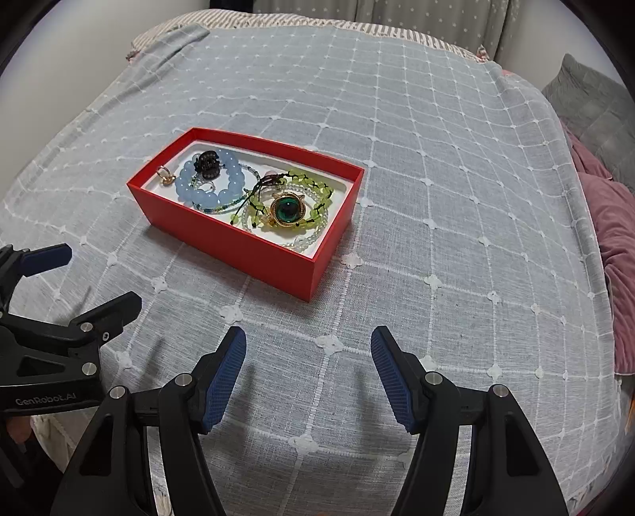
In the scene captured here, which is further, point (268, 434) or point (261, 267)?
point (261, 267)

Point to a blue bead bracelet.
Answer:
(195, 195)

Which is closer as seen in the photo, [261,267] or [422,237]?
[261,267]

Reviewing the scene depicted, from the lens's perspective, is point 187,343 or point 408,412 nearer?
point 408,412

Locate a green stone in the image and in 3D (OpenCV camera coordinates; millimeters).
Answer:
(288, 210), at (-14, -37, 154)

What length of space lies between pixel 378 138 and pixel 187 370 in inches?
13.76

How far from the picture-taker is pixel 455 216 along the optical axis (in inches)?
9.05

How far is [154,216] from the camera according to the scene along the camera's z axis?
0.18 m

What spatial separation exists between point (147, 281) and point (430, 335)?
229 millimetres

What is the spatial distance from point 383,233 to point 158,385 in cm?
22.0

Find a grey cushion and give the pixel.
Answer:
(591, 103)

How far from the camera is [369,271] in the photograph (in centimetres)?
18.7

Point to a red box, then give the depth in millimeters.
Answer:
(222, 238), 152 millimeters

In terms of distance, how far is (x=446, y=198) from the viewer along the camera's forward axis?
24.2 cm

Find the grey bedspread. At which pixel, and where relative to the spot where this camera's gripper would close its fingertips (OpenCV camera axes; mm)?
[437, 199], offset (142, -115, 112)

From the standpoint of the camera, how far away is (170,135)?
28.7 cm

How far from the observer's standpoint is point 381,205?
22.7 centimetres

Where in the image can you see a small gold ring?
(166, 176)

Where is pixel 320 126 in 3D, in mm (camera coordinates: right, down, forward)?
(15, -201, 302)

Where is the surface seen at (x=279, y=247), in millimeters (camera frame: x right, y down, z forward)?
(-17, -11, 129)

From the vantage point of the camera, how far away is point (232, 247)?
0.16 meters

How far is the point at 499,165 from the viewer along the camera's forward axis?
11.95 inches

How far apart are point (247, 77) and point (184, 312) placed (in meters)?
0.57
